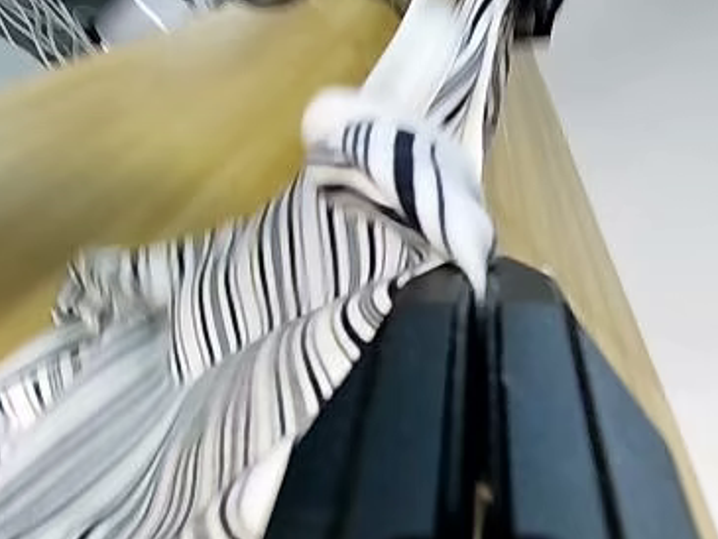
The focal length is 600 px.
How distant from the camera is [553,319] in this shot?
0.073m

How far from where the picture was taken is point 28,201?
0.412 meters

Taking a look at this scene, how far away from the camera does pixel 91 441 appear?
28.4 centimetres

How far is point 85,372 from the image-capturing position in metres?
0.311

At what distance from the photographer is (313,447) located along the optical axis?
7.1 cm

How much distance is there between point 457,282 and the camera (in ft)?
0.271

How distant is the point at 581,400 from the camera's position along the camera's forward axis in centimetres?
6.5

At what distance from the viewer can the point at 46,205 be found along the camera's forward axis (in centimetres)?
41.6
